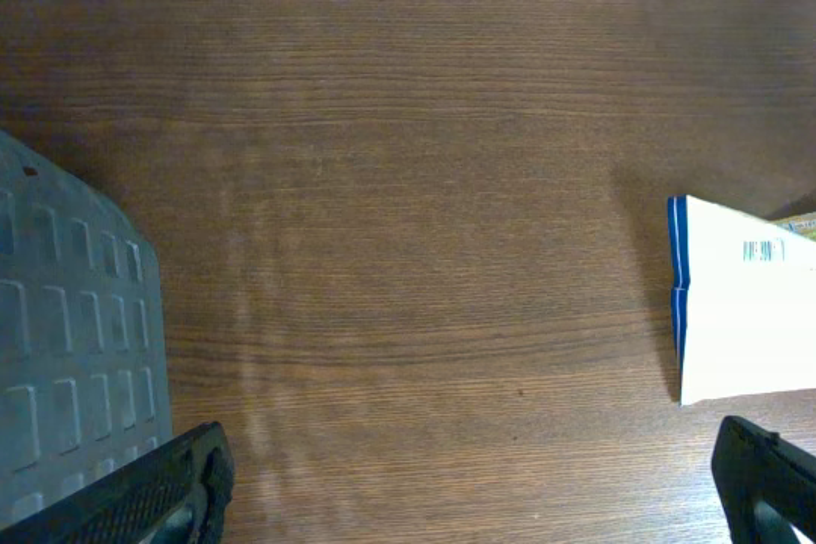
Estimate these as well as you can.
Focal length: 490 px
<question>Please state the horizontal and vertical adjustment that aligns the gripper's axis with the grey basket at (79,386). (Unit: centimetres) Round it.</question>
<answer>17 cm to the left, then 7 cm down</answer>
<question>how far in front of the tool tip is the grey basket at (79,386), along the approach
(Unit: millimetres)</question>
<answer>99 mm</answer>
